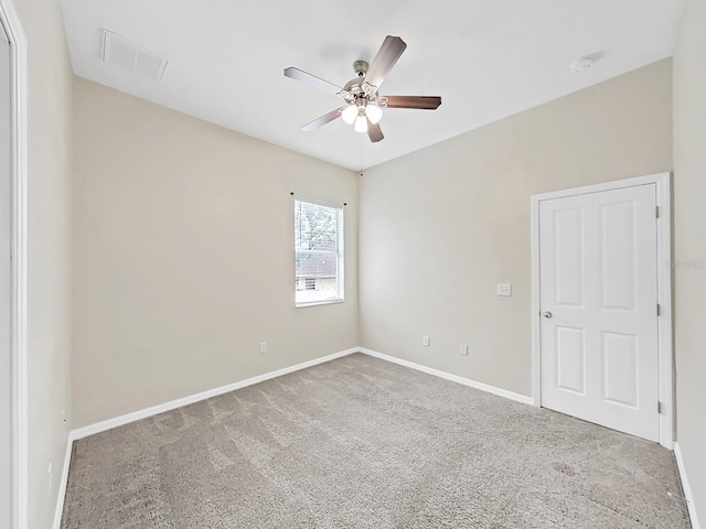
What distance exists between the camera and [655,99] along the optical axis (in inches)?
88.1

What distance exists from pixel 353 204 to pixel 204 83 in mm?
2552

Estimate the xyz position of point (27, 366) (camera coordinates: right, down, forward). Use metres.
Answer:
(-1.18, 0.37, 1.08)

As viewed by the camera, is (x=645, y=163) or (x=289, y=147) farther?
(x=289, y=147)

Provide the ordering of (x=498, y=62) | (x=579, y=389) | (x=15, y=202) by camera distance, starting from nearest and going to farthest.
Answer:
(x=15, y=202)
(x=498, y=62)
(x=579, y=389)

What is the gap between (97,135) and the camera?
8.11ft

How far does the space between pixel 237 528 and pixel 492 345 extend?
269 centimetres

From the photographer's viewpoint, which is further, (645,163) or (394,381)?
(394,381)

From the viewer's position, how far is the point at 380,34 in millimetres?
1951

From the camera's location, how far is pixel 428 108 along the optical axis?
2.15 meters

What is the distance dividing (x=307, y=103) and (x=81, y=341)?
274 cm

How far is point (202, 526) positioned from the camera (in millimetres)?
1579

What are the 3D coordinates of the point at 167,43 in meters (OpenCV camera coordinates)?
(-1.26, -1.49, 2.03)

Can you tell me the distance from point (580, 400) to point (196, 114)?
4437 mm

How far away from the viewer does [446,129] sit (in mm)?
3305

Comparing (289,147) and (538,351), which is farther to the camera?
(289,147)

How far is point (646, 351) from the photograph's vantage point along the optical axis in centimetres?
229

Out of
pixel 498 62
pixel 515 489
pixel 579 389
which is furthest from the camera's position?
pixel 579 389

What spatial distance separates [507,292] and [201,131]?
3532mm

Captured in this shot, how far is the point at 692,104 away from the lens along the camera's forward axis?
1.67m

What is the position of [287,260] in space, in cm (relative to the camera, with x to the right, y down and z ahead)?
(-83, -5, 380)

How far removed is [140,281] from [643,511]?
3.85 metres

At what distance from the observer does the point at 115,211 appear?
2.55m
